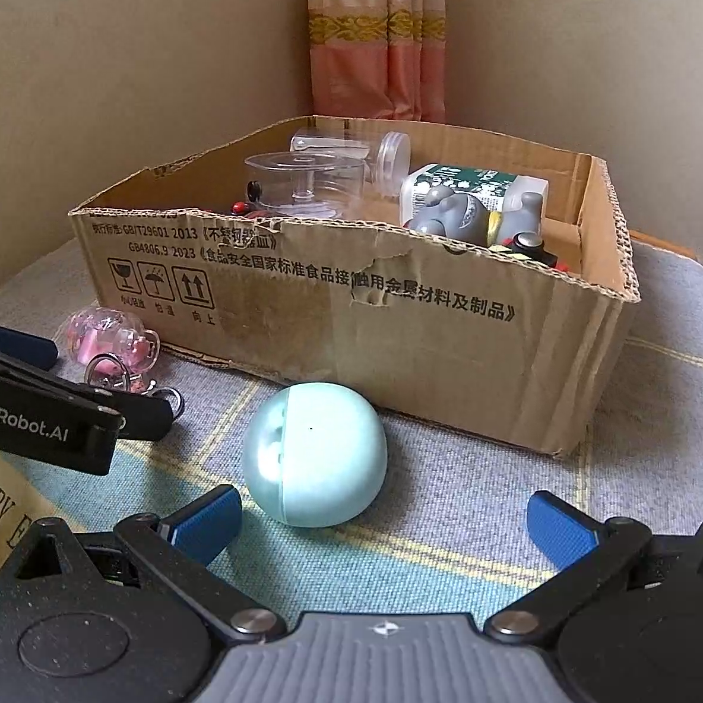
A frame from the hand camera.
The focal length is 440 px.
How wide is the pale teal egg-shaped case from the gripper's point of view?
0.05 m.
Estimate how far from the lens the plaid blanket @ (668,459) is.
Options: 0.31 m | 0.17 m
0.17 m
Need the closer of the cardboard box and the pink keychain charm to the camera.
Options: the cardboard box | the pink keychain charm
the cardboard box
Which is nearer to the camera, would you say: the white bottle or the grey figurine?
Options: the grey figurine | the white bottle
the grey figurine
What is the distance between the grey figurine @ (455,218) and the white bottle @ (472,183), measured point to point?
Options: 0.06 m | 0.03 m | 0.11 m | 0.02 m
0.06 m
